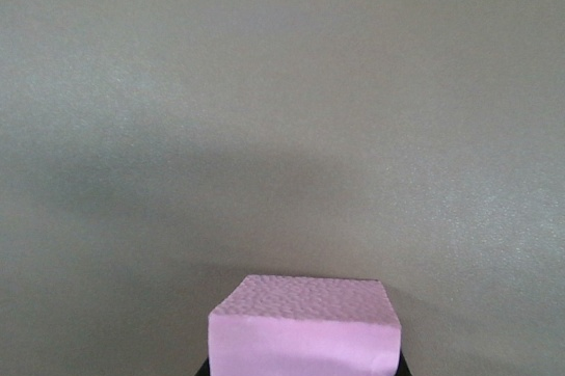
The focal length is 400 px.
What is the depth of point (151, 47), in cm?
17.6
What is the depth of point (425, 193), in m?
0.18
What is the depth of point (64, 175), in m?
0.18
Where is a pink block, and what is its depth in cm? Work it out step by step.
Pixel: (303, 348)
Endpoints: (210, 366), (396, 366)
Apparent span = 396 - 210 = 186 px
True span ≈ 5.6 cm
Distance = focal length × true span / apparent span = 400 × 5.6 / 186 = 12.0 cm
